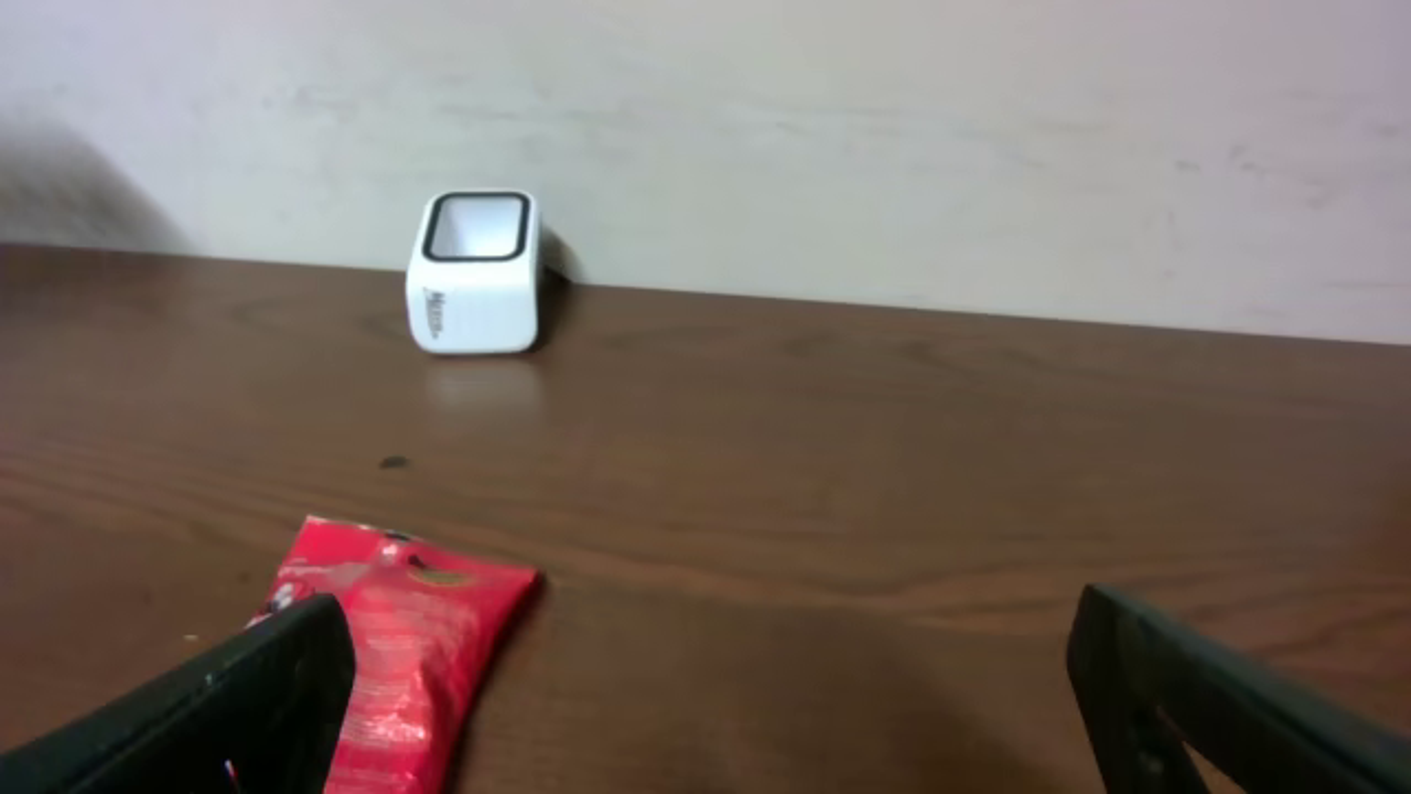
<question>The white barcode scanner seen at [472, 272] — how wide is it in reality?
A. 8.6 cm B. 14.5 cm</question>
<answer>A</answer>
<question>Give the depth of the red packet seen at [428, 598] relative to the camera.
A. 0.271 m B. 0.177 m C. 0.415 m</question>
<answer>A</answer>
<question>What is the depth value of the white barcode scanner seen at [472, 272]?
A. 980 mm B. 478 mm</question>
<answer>B</answer>
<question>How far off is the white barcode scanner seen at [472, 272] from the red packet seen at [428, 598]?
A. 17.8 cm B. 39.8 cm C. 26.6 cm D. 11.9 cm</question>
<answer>C</answer>
